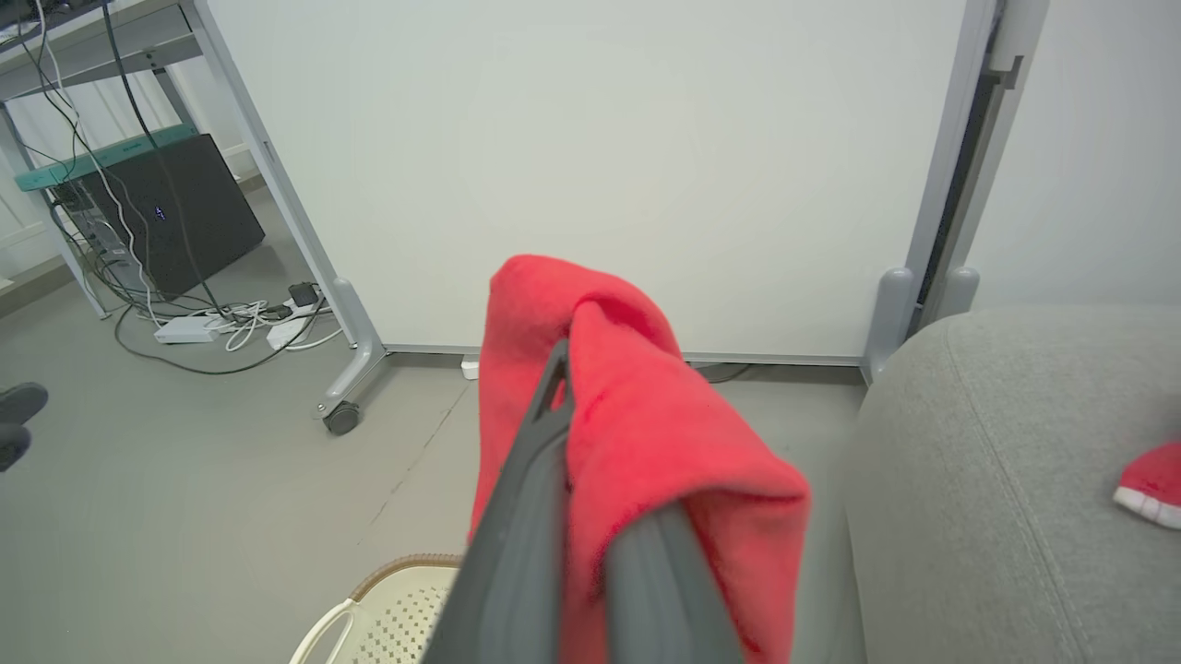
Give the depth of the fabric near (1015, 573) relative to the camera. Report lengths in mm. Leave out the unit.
223
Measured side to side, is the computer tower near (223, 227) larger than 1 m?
No
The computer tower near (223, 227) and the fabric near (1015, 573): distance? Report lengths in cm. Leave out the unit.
235.0
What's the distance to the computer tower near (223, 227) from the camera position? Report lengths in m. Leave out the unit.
1.770
